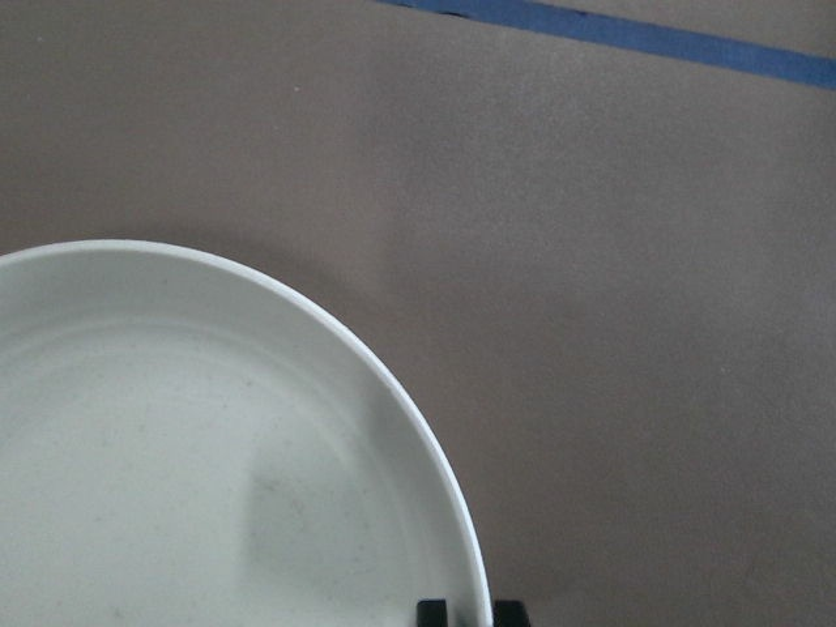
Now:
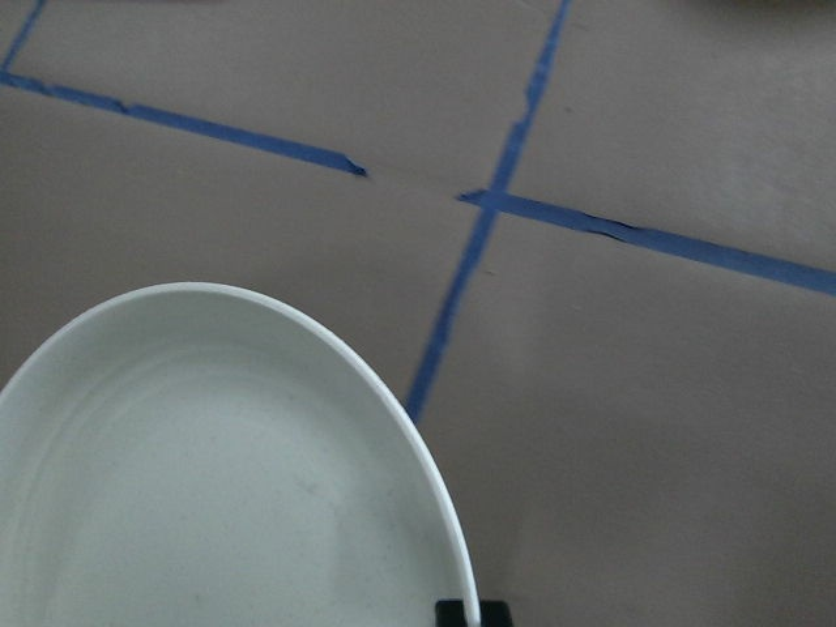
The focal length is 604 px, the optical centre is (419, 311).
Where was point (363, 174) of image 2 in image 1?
out of view
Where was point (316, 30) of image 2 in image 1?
out of view
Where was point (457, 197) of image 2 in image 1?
out of view
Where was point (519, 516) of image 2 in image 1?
out of view
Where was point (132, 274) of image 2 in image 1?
out of view
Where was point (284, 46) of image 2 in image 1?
out of view
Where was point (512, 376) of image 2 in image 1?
out of view
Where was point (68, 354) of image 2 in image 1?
out of view
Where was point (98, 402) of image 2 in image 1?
out of view
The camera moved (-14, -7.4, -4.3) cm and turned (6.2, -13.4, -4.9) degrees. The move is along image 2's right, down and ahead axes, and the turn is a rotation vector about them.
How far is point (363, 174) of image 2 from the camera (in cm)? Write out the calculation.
Same point in image 1: out of view, so can't triangulate
Depth ≈ 33.0 cm
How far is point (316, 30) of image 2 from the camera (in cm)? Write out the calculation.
Same point in image 1: out of view, so can't triangulate
Depth ≈ 36.8 cm
